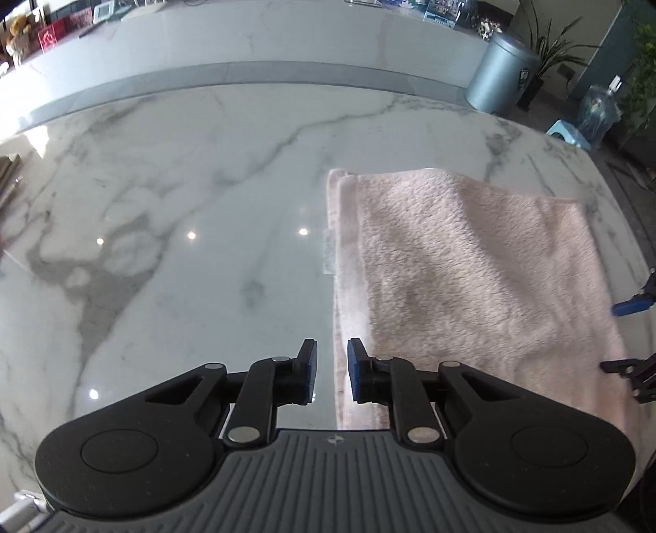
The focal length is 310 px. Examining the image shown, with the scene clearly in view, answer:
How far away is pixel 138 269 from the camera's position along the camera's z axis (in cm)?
19.6

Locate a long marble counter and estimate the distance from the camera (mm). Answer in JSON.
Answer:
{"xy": [245, 37], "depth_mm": 935}

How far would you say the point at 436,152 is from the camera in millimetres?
305

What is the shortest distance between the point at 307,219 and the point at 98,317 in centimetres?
18.0

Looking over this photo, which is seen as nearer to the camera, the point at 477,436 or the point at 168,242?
the point at 477,436

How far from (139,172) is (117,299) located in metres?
0.13

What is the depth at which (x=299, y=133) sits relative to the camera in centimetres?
28.3

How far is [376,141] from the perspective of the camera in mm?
296

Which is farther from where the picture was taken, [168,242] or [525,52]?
[525,52]

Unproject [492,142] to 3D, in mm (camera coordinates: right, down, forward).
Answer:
(212, -174, 343)

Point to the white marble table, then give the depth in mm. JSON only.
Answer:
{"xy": [184, 204], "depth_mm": 226}

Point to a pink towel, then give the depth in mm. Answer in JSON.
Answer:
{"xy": [471, 267], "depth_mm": 233}

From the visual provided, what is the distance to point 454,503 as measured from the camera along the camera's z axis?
3.9cm

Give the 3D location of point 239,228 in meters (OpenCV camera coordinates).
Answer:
(-0.072, -0.033, 0.224)

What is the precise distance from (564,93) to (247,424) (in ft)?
8.22

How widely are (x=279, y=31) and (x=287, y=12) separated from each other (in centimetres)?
9.4

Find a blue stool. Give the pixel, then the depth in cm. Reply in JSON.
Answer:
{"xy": [567, 133], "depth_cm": 106.4}

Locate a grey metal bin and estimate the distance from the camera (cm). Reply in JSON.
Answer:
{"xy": [499, 74], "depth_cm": 95.9}

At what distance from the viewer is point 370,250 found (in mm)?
232

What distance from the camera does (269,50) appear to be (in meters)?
1.01

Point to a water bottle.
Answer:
(598, 110)

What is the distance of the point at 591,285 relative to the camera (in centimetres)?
26.3
